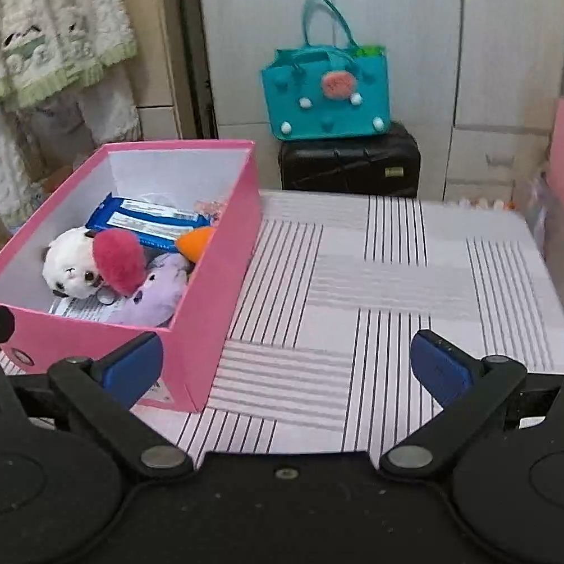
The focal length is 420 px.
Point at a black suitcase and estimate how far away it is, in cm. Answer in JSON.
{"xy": [367, 164], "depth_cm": 101.0}
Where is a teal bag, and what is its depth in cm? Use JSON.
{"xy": [305, 106], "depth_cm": 98.5}
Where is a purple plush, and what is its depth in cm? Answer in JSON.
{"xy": [152, 304], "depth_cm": 36.8}
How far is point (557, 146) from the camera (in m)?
0.934
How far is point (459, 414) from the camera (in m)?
0.067
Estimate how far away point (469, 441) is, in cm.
6.0
